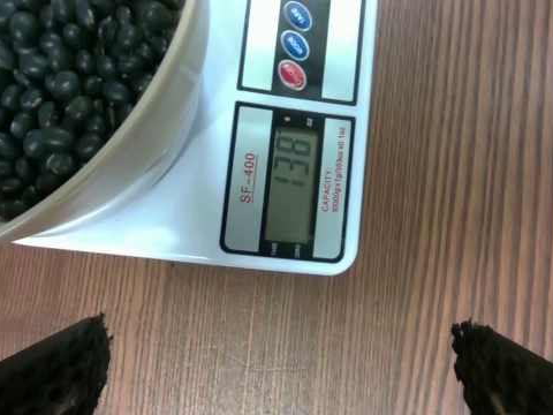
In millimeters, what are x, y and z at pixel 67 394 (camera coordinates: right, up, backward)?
(-46, -42, -84)

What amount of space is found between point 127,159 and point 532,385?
10.4cm

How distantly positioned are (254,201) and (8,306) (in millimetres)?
136

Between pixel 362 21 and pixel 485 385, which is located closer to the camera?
pixel 485 385

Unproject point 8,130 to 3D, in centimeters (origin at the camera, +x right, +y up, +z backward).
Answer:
(-9.7, 2.8, -13.9)

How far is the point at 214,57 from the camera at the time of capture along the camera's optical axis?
17.0 cm

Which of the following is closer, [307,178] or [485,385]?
[485,385]

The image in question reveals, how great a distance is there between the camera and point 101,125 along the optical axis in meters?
0.138

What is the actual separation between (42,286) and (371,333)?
165mm

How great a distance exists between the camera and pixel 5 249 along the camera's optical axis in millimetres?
193

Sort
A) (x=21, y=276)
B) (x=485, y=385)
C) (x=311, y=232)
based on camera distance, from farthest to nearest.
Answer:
1. (x=21, y=276)
2. (x=311, y=232)
3. (x=485, y=385)

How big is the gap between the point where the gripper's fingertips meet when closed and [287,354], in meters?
0.094

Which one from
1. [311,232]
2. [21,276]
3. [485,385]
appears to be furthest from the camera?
[21,276]

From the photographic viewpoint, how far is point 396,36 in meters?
0.189

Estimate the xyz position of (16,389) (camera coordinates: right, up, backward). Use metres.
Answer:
(-0.046, -0.032, -0.067)

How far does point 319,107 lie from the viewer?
0.564ft

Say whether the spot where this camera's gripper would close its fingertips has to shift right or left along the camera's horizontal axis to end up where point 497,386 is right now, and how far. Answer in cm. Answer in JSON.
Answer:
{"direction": "right", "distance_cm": 4.6}

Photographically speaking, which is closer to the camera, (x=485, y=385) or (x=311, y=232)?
(x=485, y=385)

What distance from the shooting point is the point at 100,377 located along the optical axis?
0.312 ft

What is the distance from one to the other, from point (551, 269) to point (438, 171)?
0.240 feet

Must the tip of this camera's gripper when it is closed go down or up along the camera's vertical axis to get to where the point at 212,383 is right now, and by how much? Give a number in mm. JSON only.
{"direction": "down", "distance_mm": 51}

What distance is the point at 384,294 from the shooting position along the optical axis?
0.180 meters

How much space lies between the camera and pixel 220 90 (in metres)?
0.169

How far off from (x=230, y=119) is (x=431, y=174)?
0.332 feet

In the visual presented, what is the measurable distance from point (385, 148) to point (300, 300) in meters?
0.086

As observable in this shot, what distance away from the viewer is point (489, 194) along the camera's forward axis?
181 millimetres

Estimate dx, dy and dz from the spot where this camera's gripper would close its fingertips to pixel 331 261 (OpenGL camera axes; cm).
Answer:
(2.2, 1.0, -7.3)
